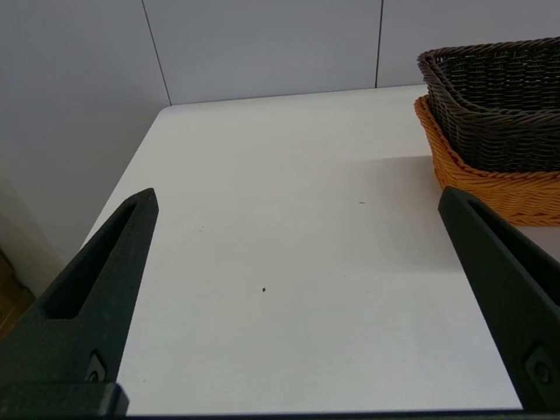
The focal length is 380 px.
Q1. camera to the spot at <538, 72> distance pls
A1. 447 mm

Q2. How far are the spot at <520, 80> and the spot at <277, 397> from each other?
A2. 449 mm

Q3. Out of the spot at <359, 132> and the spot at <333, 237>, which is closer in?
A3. the spot at <333, 237>

